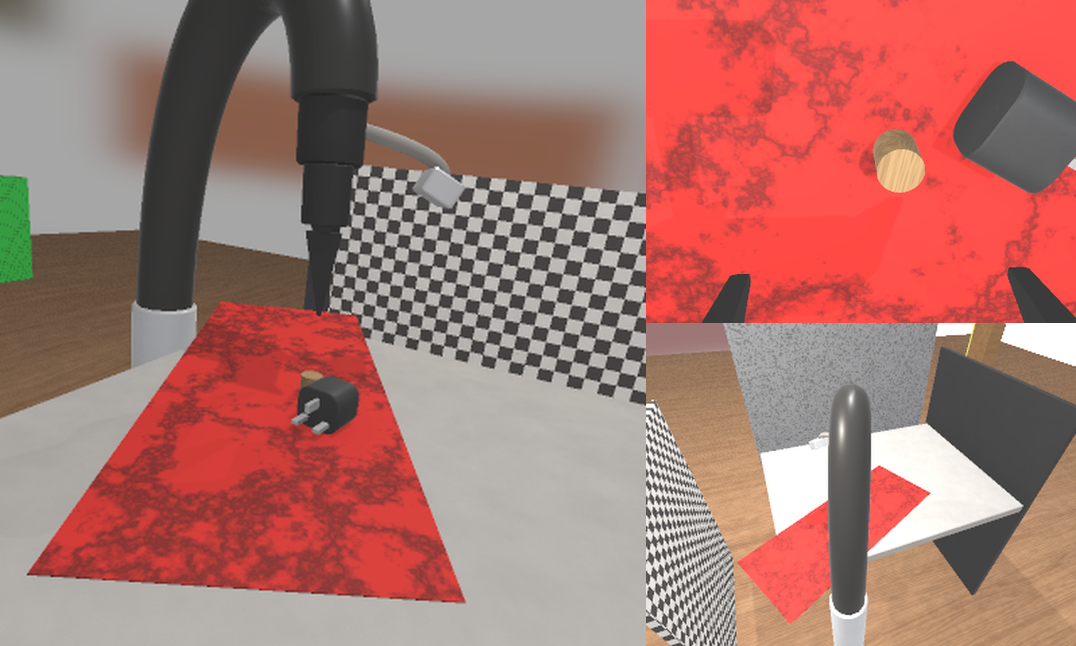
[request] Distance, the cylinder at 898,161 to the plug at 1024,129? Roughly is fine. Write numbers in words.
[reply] five centimetres
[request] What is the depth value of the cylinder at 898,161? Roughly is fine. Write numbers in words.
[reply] twenty centimetres
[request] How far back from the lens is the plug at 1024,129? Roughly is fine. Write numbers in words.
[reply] eighteen centimetres
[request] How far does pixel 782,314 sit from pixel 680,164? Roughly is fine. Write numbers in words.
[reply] eleven centimetres
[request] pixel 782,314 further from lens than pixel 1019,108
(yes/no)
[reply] yes
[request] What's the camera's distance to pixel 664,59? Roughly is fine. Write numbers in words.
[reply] twenty centimetres
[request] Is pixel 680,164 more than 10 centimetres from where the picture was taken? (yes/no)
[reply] yes
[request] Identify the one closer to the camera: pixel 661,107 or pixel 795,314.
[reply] pixel 661,107
